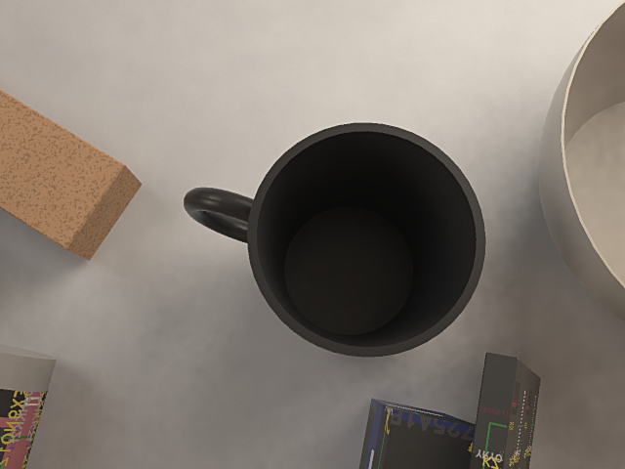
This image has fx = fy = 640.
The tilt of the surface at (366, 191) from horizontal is 83°.
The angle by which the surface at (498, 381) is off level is 24°.
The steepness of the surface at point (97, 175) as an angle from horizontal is 0°.
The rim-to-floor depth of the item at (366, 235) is 4 inches.
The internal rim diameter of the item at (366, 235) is 3 inches.
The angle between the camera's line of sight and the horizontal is 79°.
